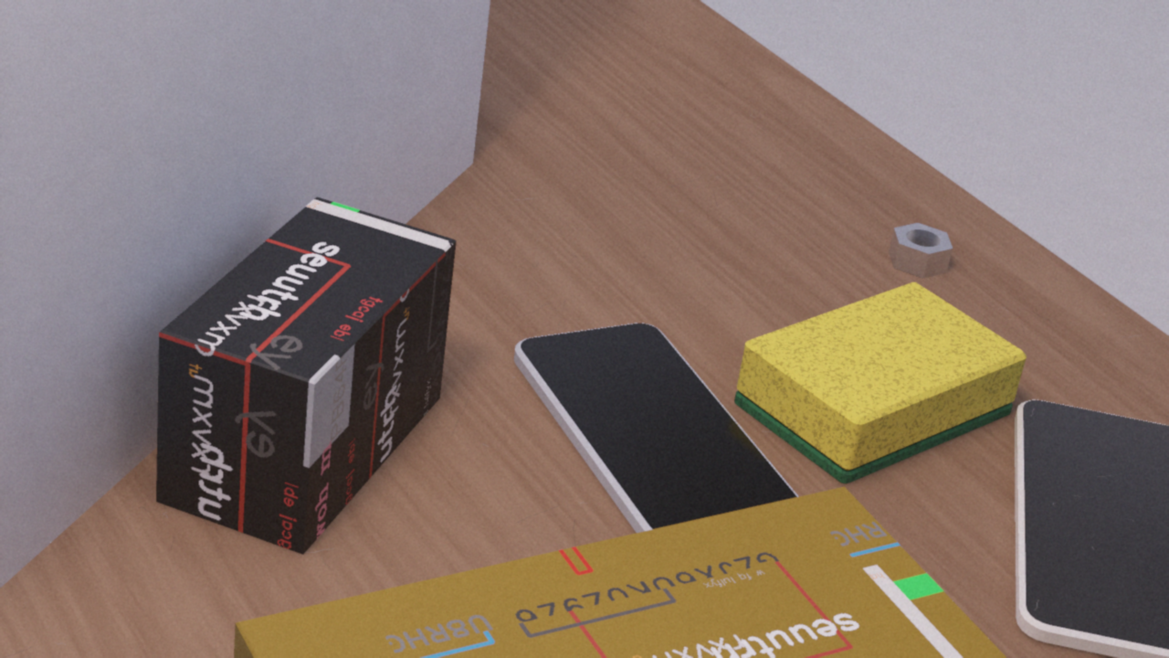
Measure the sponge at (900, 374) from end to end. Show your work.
Actual size ≈ 11.1 cm
Edges: (762, 424), (1003, 339)
Size in the image = √((1003 − 762)² + (424 − 339)²) = 256 px
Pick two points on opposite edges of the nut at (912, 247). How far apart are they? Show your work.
Actual size ≈ 2.8 cm
Edges: (892, 241), (949, 260)
Size in the image = √((949 − 892)² + (260 − 241)²) = 60 px
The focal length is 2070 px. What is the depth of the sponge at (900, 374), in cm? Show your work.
Distance = focal length × actual size ÷ size in the image = 2070 × 11.1 ÷ 256 = 89.8 cm
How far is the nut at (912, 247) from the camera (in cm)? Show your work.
Distance = focal length × actual size ÷ size in the image = 2070 × 2.8 ÷ 60 = 96.6 cm
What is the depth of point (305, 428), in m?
0.71
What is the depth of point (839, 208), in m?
1.02
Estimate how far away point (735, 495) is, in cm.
79.2
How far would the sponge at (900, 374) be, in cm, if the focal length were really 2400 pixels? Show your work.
Distance = focal length × actual size ÷ size in the image = 2400 × 11.1 ÷ 256 = 104.1 cm
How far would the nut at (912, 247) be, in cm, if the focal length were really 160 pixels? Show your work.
Distance = focal length × actual size ÷ size in the image = 160 × 2.8 ÷ 60 = 7.5 cm
